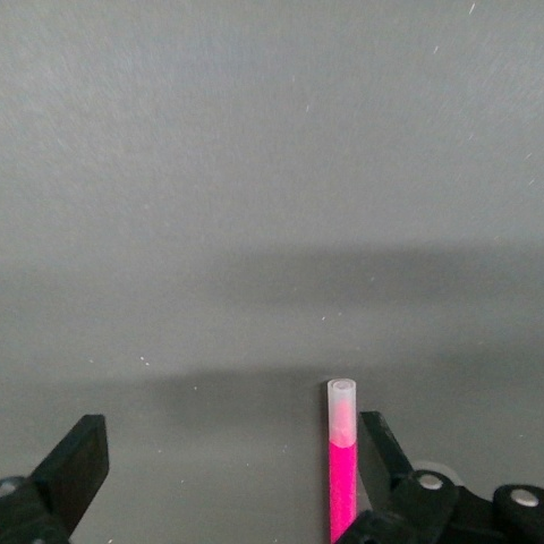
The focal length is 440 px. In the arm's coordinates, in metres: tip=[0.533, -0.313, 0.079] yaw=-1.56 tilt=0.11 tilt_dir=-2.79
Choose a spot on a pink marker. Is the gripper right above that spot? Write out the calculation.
Pink marker: at (342, 390)
Where the gripper would land: (237, 364)
Offset right in the picture ≈ 0.056 m
Offset up in the picture ≈ -0.013 m
Picture right, in the arm's axes = (cos(yaw), sin(yaw)) = (cos(-1.56), sin(-1.56)) = (0.011, -1.000)
Picture up, in the arm's axes = (-sin(yaw), cos(yaw)) = (1.000, 0.011)
Move = offset right × picture right + offset up × picture up = 0.056 × (0.011, -1.000) + (-0.013) × (1.000, 0.011) = (-0.012, -0.056) m
Target = tip + move = (0.533, -0.313) + (-0.012, -0.056) = (0.521, -0.369) m
Distance to move = √((-0.012)² + (-0.056)²) = 0.057 m
Lined up (within 0.02 m)? 0.057 ≥ 0.02, so no
